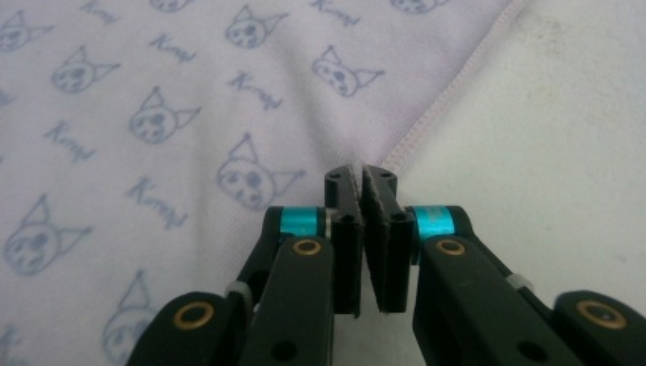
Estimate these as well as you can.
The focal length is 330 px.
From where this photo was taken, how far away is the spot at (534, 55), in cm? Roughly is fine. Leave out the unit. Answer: 14
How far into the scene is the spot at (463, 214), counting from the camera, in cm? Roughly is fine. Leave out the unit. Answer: 8
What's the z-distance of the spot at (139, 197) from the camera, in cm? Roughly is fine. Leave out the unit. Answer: 11
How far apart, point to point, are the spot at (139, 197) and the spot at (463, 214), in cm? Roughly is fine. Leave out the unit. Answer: 10
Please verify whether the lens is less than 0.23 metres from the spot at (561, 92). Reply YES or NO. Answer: YES
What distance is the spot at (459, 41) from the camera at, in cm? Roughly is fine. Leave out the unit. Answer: 14
